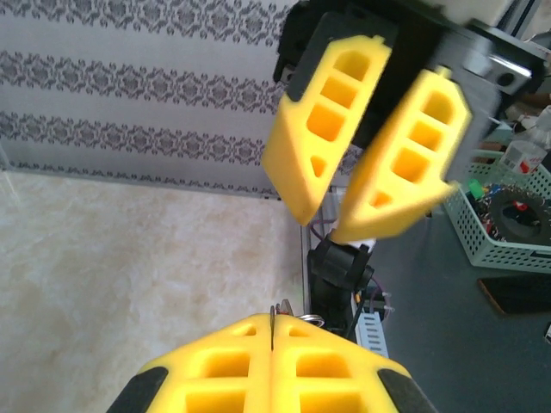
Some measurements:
Depth to pixel (157,59), please. Report lengths in inches. Number only.
25
Depth to pixel (196,201), please. Report lengths in inches. Number only.
29
Depth to pixel (287,321), please. Report lengths in inches. Number only.
3
Depth to pixel (115,268), please. Report lengths in inches. Number only.
23
Depth to pixel (176,310), please. Report lengths in inches. Number only.
21
